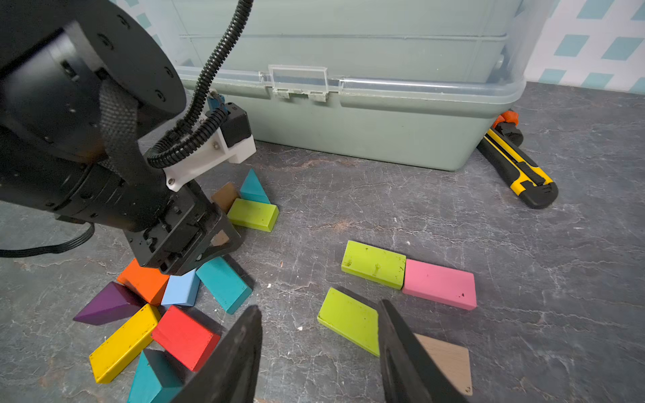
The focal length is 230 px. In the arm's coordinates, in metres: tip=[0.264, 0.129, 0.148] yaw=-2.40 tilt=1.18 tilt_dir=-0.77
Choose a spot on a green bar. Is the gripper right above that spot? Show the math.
Green bar: pixel (374, 263)
Where the gripper would land: (337, 365)
Gap right in the picture ≈ 0.042 m
Gap up in the picture ≈ 0.078 m
Picture right, in the arm's axes = (cos(yaw), sin(yaw)) = (cos(-2.40), sin(-2.40)) = (-0.737, -0.675)
Picture up, in the arm's axes = (-sin(yaw), cos(yaw)) = (0.675, -0.737)
Move = gap right × picture right + gap up × picture up = 0.042 × (-0.737, -0.675) + 0.078 × (0.675, -0.737) = (0.022, -0.086) m
New position = tip + move = (0.264, 0.129) + (0.022, -0.086) = (0.286, 0.043) m
Distance to move = √(0.022² + (-0.086)²) = 0.089 m
Lined up (within 0.02 m)? 0.089 ≥ 0.02, so no
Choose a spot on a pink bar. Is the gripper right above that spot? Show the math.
Pink bar: pixel (439, 284)
Where the gripper would land: (337, 365)
Gap right in the picture ≈ 0.098 m
Gap up in the picture ≈ 0.055 m
Picture right, in the arm's axes = (cos(yaw), sin(yaw)) = (cos(-2.40), sin(-2.40)) = (-0.737, -0.675)
Picture up, in the arm's axes = (-sin(yaw), cos(yaw)) = (0.675, -0.737)
Move = gap right × picture right + gap up × picture up = 0.098 × (-0.737, -0.675) + 0.055 × (0.675, -0.737) = (-0.035, -0.107) m
New position = tip + move = (0.264, 0.129) + (-0.035, -0.107) = (0.229, 0.022) m
Distance to move = √((-0.035)² + (-0.107)²) = 0.113 m
Lined up (within 0.02 m)? 0.113 ≥ 0.02, so no
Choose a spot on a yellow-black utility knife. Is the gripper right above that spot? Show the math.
Yellow-black utility knife: pixel (517, 167)
Where the gripper would land: (337, 365)
Gap right in the picture ≈ 0.227 m
Gap up in the picture ≈ 0.181 m
Picture right, in the arm's axes = (cos(yaw), sin(yaw)) = (cos(-2.40), sin(-2.40)) = (-0.737, -0.675)
Picture up, in the arm's axes = (-sin(yaw), cos(yaw)) = (0.675, -0.737)
Move = gap right × picture right + gap up × picture up = 0.227 × (-0.737, -0.675) + 0.181 × (0.675, -0.737) = (-0.045, -0.287) m
New position = tip + move = (0.264, 0.129) + (-0.045, -0.287) = (0.219, -0.158) m
Distance to move = √((-0.045)² + (-0.287)²) = 0.291 m
Lined up (within 0.02 m)? 0.291 ≥ 0.02, so no
